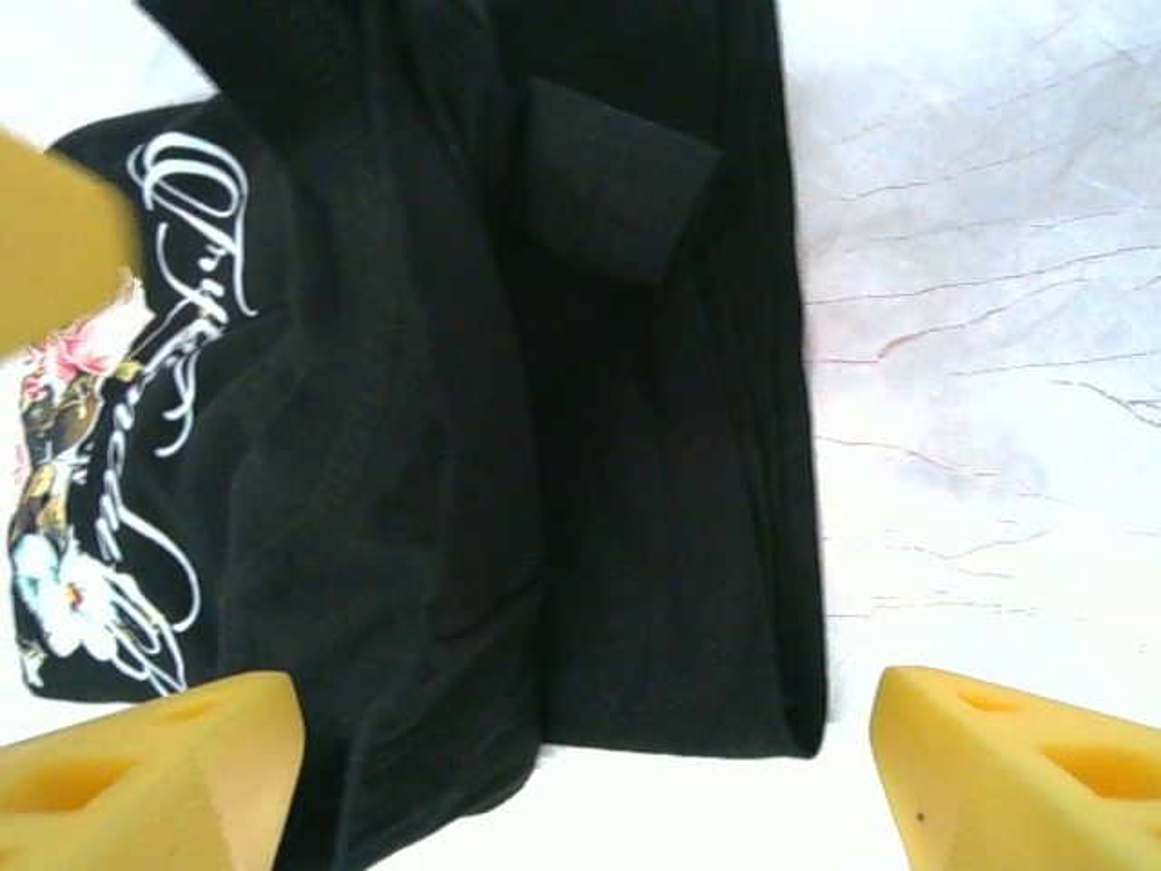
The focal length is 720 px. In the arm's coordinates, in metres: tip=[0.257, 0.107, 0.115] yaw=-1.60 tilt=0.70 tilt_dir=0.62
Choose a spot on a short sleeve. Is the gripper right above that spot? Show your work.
Short sleeve: at (606, 189)
Spot straight below the gripper: (758, 602)
Offset right in the image: about -0.021 m
Offset up in the image: about 0.096 m
Image right, in the arm's axes = (cos(yaw), sin(yaw)) = (cos(-1.60), sin(-1.60)) = (-0.029, -1.000)
Image up, in the arm's axes = (-sin(yaw), cos(yaw)) = (1.000, -0.029)
Move = offset right * image right + offset up * image up = -0.021 * (-0.029, -1.000) + 0.096 * (1.000, -0.029) = (0.097, 0.018) m
Target = tip + move = (0.257, 0.107) + (0.097, 0.018) = (0.354, 0.125) m
Length of the move = sqrt(0.097^2 + 0.018^2) = 0.099 m
Lined up (within 0.02 m)? 0.099 >= 0.02, so no
